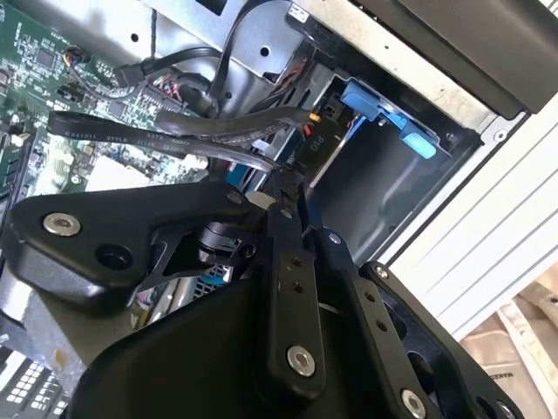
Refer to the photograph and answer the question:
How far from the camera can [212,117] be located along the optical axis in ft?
0.928

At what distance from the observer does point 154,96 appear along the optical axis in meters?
0.270

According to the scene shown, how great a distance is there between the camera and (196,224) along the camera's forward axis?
9.6 cm

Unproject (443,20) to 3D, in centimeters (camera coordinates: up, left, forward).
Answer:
(6.6, -5.8, 11.9)

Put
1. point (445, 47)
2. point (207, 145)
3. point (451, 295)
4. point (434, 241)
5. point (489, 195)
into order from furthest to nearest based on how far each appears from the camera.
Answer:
point (451, 295)
point (434, 241)
point (489, 195)
point (207, 145)
point (445, 47)

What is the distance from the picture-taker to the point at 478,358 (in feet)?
1.886

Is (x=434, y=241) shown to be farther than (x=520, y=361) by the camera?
No

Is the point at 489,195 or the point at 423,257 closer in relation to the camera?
the point at 489,195

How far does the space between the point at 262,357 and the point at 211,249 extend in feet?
0.151

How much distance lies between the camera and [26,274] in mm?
64

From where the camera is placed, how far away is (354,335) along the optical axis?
80mm

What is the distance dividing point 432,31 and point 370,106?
0.110 feet

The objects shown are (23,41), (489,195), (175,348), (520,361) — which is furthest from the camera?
(520,361)

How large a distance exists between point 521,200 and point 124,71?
377mm

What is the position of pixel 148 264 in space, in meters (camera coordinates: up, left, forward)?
(-0.012, 0.027, 0.072)

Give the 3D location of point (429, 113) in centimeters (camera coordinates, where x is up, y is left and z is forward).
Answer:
(4.1, -6.6, 14.9)

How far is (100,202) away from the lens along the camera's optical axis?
79 millimetres

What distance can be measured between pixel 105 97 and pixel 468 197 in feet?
1.126

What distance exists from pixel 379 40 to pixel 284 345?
109 millimetres

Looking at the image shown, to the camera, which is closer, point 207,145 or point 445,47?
point 445,47

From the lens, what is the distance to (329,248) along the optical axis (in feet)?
0.374

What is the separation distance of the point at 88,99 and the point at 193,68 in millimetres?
89

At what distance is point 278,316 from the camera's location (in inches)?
2.82
